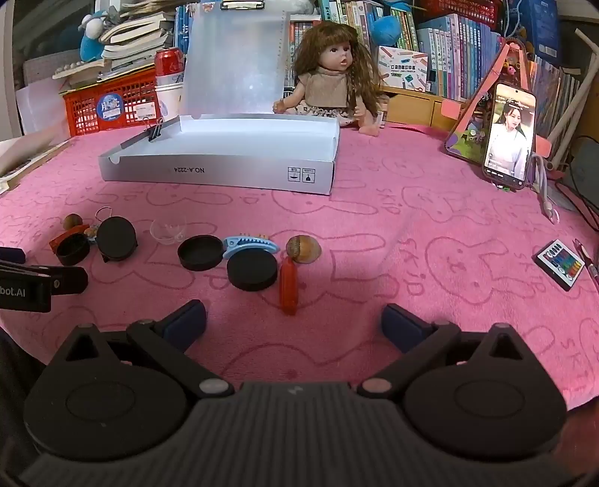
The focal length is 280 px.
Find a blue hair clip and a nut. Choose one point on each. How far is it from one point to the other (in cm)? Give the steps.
Blue hair clip: at (251, 244), depth ≈ 19.7 cm
Nut: at (303, 249), depth ≈ 19.4 cm
Gap in the image plane ≈ 3.7 cm
Depth gap = 19.7 - 19.4 = 0.3 cm
Distance = √(gap in the image plane² + depth gap²) = √(3.7² + 0.3²) = 3.7 cm
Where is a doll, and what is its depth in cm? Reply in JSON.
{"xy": [331, 82], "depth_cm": 49.3}
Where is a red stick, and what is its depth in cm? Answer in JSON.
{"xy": [288, 287], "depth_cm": 17.0}
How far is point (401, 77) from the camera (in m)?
0.535
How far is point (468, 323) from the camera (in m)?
0.154
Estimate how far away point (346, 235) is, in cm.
23.2
